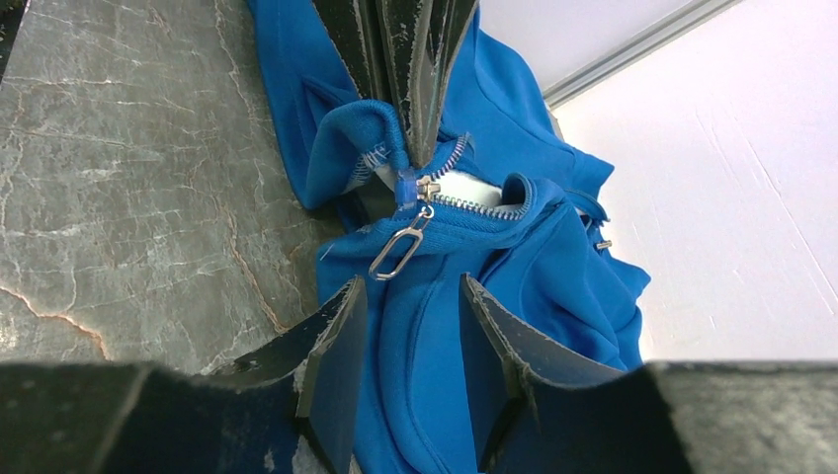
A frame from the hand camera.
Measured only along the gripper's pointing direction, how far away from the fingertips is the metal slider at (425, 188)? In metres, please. About 0.028 m
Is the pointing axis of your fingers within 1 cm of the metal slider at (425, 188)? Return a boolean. False
